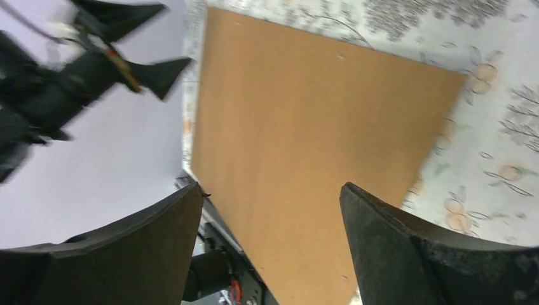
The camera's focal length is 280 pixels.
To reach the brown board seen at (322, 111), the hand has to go right.
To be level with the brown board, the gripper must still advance 11.3 cm.
